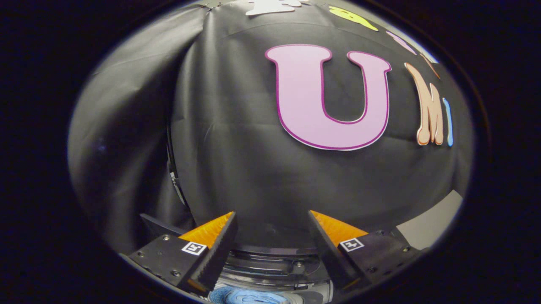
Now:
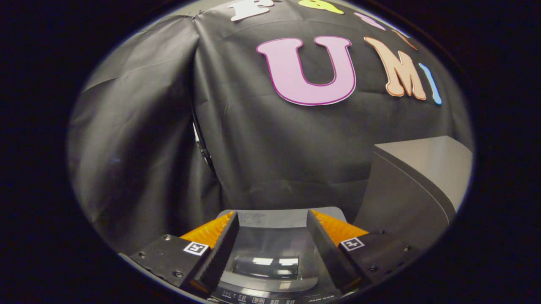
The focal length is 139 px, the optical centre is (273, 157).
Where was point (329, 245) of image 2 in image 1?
on the gripper
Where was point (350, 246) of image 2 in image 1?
on the gripper
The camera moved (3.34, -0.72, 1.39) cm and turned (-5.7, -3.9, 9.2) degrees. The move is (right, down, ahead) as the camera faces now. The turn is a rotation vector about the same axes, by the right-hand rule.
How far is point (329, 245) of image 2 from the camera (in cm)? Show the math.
Same point in image 1: it moves with the camera, so can't triangulate
Depth by eye: about 7.5 cm
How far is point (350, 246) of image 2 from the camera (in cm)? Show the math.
Same point in image 1: it moves with the camera, so can't triangulate
Depth by eye: about 6.2 cm
